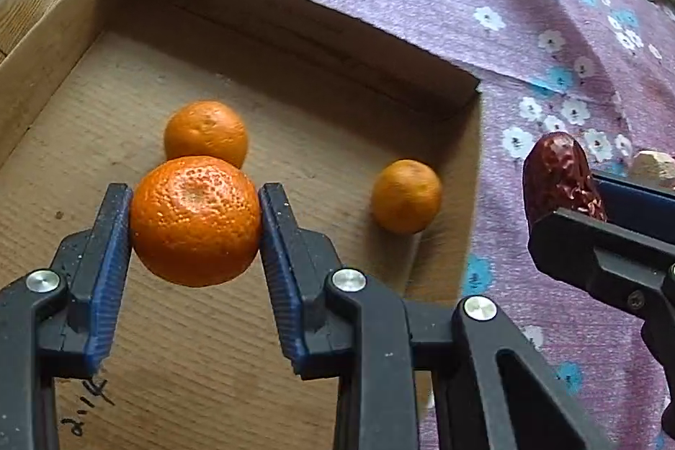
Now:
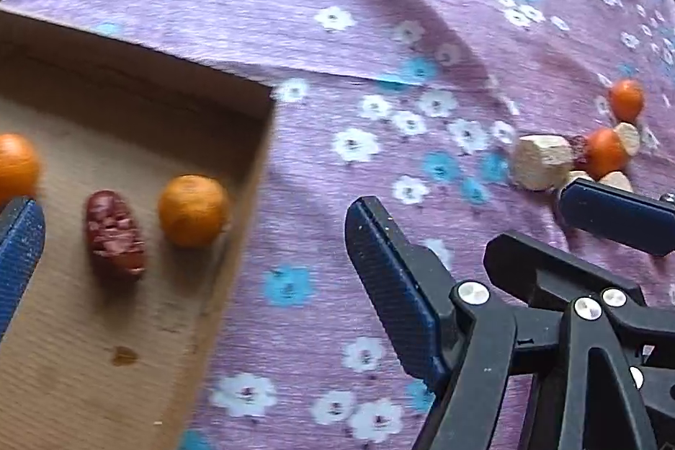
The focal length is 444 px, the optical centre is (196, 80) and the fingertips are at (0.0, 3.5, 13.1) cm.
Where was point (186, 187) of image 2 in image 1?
[412, 172]
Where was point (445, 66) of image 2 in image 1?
[581, 78]
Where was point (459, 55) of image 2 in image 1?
[593, 69]
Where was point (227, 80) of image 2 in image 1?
[439, 67]
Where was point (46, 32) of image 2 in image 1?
out of view
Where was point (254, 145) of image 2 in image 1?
[455, 136]
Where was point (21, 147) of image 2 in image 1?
[230, 118]
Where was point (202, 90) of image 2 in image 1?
[408, 74]
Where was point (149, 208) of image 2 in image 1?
[357, 192]
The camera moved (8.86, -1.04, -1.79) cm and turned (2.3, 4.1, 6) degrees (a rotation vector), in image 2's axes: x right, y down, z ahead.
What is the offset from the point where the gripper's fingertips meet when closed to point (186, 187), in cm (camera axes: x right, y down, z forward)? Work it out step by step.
Same point in image 1: (412, 172)
Lens distortion: too large to triangulate
Depth ≈ 19.3 cm
Right of the camera ≈ -0.4 cm
Down from the camera ≈ 4.8 cm
From the fingertips = (right, down, depth) - fingertips = (-0.4, 4.8, 19.3) - (0.0, 3.5, 13.1) = (-0.4, 1.3, 6.2) cm
If I closed now, would that point be between the fingertips? no
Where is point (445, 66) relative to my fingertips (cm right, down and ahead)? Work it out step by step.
Same point in image 1: (581, 78)
Lens distortion: too large to triangulate
Depth ≈ 26.4 cm
Right of the camera ≈ 16.7 cm
Down from the camera ≈ -0.9 cm
From the fingertips = (right, down, depth) - fingertips = (16.7, -0.9, 26.4) - (0.0, 3.5, 13.1) = (16.7, -4.4, 13.3) cm
If I closed now, would that point be between the fingertips? no
